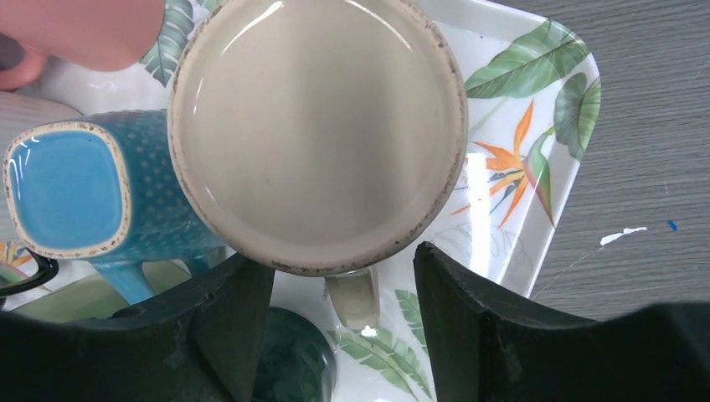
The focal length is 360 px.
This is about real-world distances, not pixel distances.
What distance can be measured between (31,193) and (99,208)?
0.090ft

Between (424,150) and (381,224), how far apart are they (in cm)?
2.1

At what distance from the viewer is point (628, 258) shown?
217mm

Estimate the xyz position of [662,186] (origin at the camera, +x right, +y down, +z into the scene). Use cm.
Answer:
(18.4, -1.1, 21.1)

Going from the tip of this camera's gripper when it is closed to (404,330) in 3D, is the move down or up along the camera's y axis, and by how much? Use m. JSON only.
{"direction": "down", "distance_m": 0.062}

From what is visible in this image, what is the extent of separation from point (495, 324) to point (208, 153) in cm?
7.6

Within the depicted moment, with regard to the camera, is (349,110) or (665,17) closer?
(349,110)

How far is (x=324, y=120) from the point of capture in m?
0.09

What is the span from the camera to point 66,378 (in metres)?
0.04

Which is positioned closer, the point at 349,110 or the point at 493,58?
the point at 349,110

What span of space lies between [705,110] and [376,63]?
0.755 feet

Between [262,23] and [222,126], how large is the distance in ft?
0.09

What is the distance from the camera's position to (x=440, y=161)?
3.51 inches

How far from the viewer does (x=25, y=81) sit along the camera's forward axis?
0.22 m

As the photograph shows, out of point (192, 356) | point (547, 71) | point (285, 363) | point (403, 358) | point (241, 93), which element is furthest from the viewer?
point (403, 358)

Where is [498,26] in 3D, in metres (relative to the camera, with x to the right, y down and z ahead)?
(0.084, -0.102, 0.204)

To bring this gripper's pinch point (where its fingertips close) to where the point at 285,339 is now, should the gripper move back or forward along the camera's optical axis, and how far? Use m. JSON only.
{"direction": "forward", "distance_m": 0.055}

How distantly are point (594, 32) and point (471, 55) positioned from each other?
71mm

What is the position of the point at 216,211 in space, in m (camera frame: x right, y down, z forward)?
(-0.034, 0.002, 0.093)

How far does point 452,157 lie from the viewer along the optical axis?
0.292 feet

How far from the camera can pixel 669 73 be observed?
8.09 inches

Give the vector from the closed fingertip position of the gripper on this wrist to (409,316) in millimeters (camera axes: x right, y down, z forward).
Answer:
(41, 53, 81)

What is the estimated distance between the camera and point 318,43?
0.289 ft

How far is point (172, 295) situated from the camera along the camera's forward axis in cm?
8.9

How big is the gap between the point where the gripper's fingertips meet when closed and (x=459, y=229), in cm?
10.1

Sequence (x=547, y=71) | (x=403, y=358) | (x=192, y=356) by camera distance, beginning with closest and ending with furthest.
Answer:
(x=192, y=356) → (x=547, y=71) → (x=403, y=358)

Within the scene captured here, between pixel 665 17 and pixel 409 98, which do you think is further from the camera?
pixel 665 17
